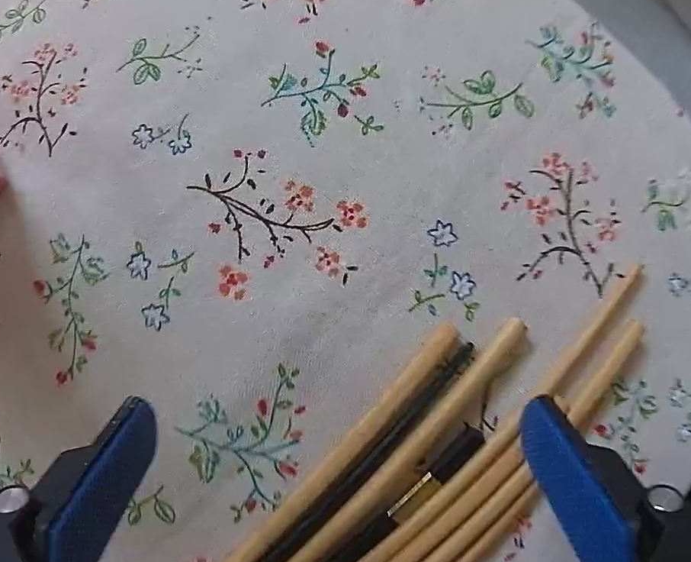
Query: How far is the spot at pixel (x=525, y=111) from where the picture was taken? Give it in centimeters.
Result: 16.6 centimeters
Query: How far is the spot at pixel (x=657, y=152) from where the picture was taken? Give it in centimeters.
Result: 16.9 centimeters
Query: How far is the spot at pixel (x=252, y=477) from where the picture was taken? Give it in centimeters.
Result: 14.9 centimeters
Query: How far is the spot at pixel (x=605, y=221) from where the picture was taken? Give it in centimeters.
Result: 16.4 centimeters
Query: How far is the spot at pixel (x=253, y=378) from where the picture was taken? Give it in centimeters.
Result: 15.1 centimeters
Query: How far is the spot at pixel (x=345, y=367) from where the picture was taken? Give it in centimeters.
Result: 15.3 centimeters
